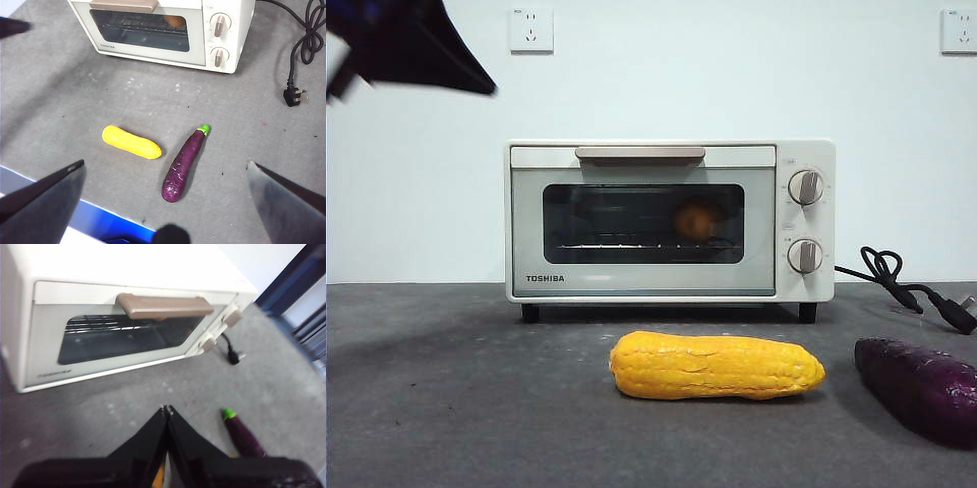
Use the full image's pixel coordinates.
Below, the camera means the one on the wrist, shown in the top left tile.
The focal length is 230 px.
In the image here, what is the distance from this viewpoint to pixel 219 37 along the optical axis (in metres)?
0.42

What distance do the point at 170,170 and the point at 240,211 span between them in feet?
0.44

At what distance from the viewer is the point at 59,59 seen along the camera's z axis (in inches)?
25.87

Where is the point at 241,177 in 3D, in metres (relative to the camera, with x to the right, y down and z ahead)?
(0.131, 0.099, 0.408)

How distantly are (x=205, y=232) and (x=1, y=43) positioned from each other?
0.84m

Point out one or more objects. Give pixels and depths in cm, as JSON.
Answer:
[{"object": "oven", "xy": [234, 20], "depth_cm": 38.7}, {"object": "potato", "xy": [174, 20], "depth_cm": 43.4}]

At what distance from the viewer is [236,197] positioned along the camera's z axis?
15.48 inches

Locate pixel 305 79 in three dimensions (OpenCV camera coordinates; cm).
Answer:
(29.4, -8.8, 48.9)

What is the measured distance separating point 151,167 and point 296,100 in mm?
311

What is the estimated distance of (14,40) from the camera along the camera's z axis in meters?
0.74

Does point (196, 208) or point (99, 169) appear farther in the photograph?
point (99, 169)

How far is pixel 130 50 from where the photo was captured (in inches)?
21.85

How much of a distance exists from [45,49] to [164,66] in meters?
0.38

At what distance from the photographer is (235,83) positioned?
51.5cm

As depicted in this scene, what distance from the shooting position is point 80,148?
1.615 ft

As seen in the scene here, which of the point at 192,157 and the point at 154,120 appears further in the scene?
the point at 154,120

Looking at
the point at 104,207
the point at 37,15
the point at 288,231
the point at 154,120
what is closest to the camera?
the point at 288,231

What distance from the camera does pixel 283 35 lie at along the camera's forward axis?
564mm
